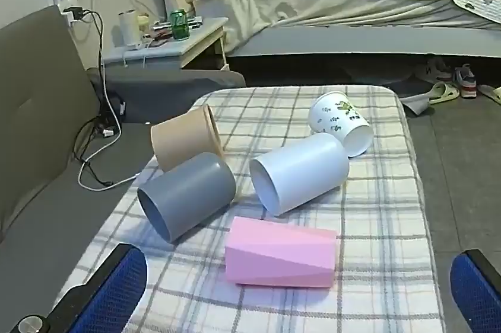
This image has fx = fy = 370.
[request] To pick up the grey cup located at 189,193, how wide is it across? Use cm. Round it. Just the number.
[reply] 7
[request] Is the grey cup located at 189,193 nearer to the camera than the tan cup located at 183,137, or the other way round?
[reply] grey cup
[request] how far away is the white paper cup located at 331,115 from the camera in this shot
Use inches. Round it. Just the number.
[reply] 20
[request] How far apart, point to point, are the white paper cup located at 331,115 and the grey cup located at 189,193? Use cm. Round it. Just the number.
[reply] 22
